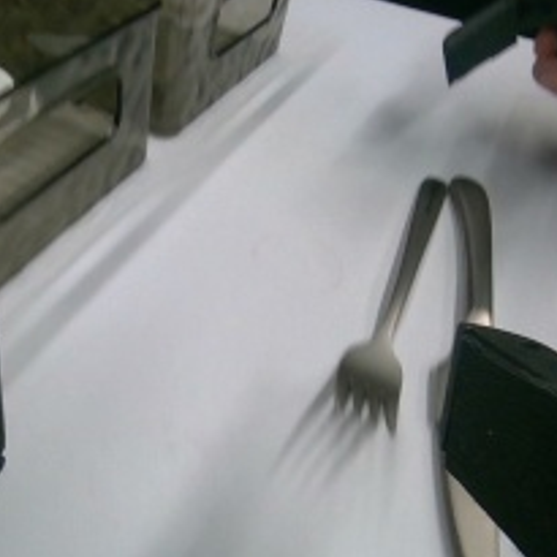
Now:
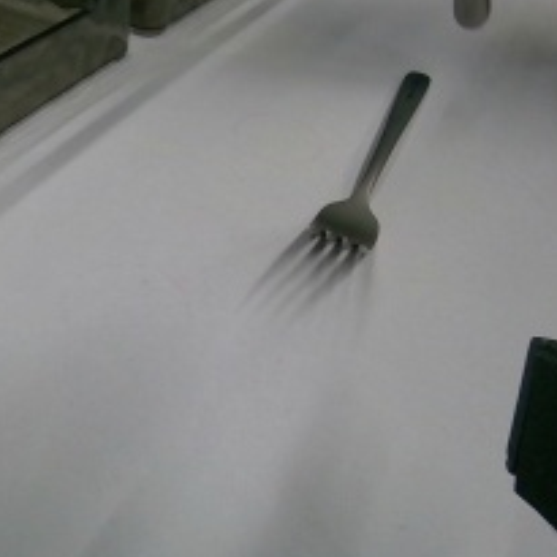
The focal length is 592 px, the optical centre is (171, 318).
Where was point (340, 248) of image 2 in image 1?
[364, 404]
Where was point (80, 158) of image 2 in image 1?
[101, 294]
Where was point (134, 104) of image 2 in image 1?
[154, 223]
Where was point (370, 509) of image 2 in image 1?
out of view
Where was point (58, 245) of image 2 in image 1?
[82, 404]
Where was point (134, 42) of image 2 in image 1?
[153, 147]
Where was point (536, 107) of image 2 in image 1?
[555, 216]
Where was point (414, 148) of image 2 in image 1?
[435, 272]
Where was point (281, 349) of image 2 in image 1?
[308, 529]
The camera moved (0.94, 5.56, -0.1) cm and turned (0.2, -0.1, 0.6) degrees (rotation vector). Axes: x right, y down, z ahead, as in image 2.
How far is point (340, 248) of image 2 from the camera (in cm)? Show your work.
Same point in image 1: (364, 404)
Lens distortion: small
Without the rotation = (364, 404) rotated by (-0.2, 0.1, -0.6) degrees = (366, 404)
Shift in y = 404 - 248 = 156 px
Pixels from centre = 404 - 318 = 86 px
Depth = (focal length * move down - pixels from centre * move ahead) / shift = (592 * 5.56 - 86 * (-0.1)) / 156 = (3291.52 - (-8.6)) / 156 = 3300.12 / 156 = 21.2 cm
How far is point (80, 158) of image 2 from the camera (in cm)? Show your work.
Same point in image 1: (101, 294)
Lens distortion: small
Without the rotation = (101, 294) rotated by (-0.2, 0.1, -0.6) degrees = (102, 297)
Shift in y = 297 - 158 = 139 px
Pixels from centre = 297 - 318 = -21 px
Depth = (focal length * move down - pixels from centre * move ahead) / shift = (592 * 5.56 - (-21) * (-0.1)) / 139 = (3291.52 - 2.1) / 139 = 3289.42 / 139 = 23.7 cm
